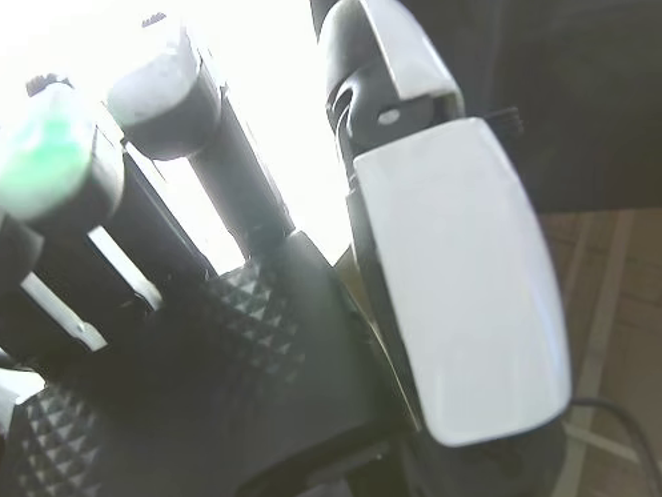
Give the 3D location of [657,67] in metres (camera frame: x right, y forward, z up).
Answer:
(0.627, 0.848, 0.348)

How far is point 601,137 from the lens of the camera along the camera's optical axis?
96.4 cm

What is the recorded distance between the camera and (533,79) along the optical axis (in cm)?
87.7

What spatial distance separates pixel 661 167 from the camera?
3.308 ft

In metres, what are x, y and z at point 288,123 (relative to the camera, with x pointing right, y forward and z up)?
(-0.058, 0.607, 0.170)

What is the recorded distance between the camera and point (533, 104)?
91.4 cm

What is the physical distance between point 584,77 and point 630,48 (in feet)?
0.281

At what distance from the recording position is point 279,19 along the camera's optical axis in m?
0.534

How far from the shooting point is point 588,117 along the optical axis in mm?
930

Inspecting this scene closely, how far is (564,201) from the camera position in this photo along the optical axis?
109.4 centimetres

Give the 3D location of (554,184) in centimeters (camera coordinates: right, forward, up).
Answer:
(53.3, 105.7, 15.2)

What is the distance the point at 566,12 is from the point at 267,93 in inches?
23.46

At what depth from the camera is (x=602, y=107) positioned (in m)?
0.912

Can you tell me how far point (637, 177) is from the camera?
103.3 cm
